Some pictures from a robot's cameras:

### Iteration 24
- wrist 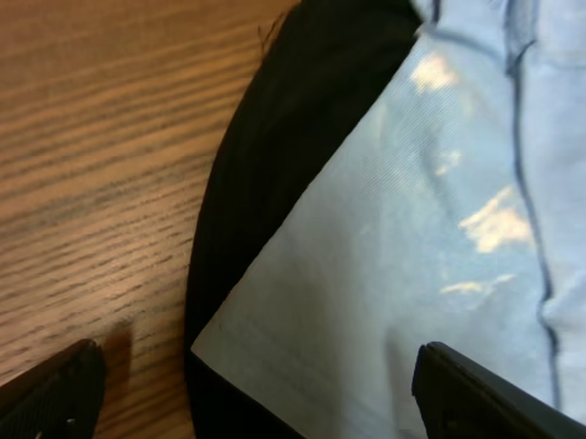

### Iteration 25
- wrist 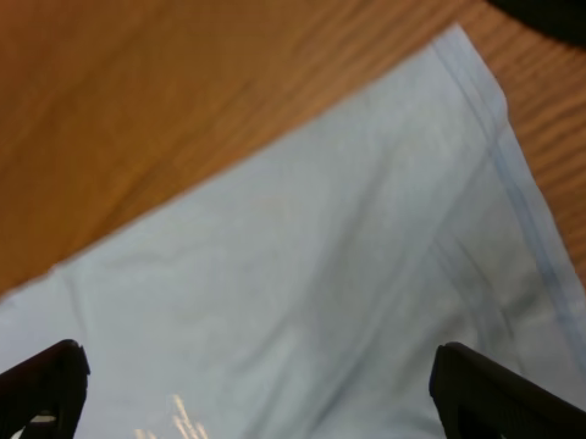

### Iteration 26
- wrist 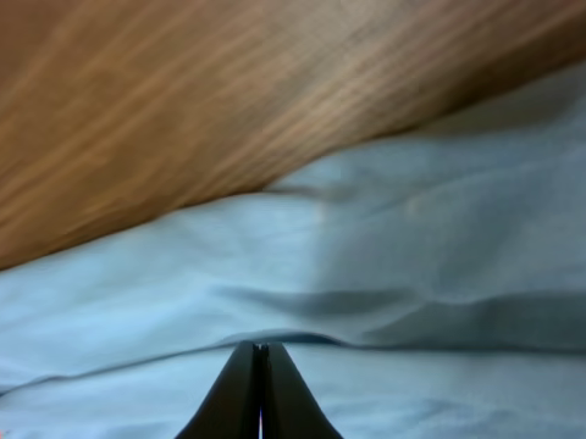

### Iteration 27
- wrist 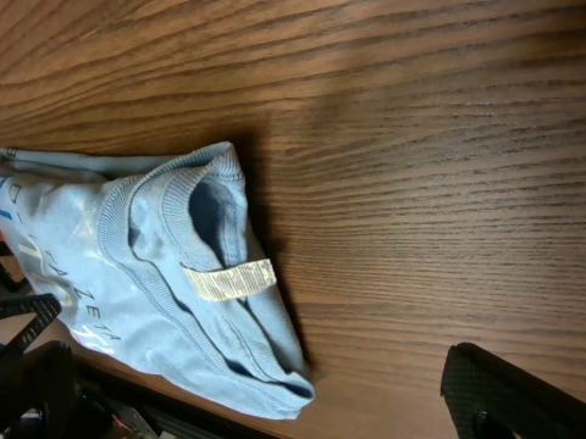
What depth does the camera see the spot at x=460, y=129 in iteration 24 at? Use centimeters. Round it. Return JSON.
{"answer_cm": 13}
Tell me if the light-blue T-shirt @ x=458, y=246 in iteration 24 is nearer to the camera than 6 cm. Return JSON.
{"answer": false}
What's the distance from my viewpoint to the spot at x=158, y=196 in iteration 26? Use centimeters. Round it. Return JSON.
{"answer_cm": 18}
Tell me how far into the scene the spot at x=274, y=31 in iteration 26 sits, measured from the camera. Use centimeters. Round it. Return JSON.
{"answer_cm": 14}
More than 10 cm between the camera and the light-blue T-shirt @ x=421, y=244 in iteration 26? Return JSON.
{"answer": true}
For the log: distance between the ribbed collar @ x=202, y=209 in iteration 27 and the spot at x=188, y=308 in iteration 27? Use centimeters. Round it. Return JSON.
{"answer_cm": 8}
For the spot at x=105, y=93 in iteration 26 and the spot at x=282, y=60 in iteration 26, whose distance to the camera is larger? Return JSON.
{"answer": "spot at x=105, y=93 in iteration 26"}
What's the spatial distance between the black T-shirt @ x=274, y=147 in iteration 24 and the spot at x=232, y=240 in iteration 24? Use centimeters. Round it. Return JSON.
{"answer_cm": 3}
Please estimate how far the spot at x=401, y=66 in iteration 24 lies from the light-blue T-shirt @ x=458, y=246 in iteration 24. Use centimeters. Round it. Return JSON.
{"answer_cm": 6}
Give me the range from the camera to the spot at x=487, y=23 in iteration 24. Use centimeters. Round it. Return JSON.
{"answer_cm": 15}
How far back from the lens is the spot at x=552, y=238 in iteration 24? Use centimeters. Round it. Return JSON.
{"answer_cm": 13}
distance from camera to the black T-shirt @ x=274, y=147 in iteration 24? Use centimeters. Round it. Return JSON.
{"answer_cm": 13}
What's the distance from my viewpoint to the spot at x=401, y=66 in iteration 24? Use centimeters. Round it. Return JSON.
{"answer_cm": 13}
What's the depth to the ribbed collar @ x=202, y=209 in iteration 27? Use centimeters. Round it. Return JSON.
{"answer_cm": 18}
